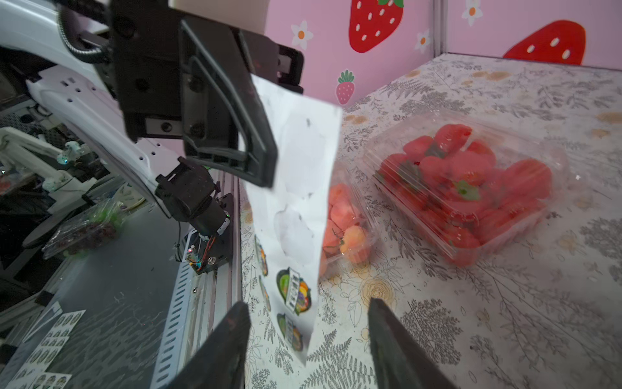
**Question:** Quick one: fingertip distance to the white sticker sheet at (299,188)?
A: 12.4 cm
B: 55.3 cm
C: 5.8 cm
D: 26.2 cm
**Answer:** C: 5.8 cm

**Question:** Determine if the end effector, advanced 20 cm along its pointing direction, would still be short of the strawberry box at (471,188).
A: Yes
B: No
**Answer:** B: No

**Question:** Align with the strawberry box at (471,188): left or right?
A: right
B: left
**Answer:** A: right

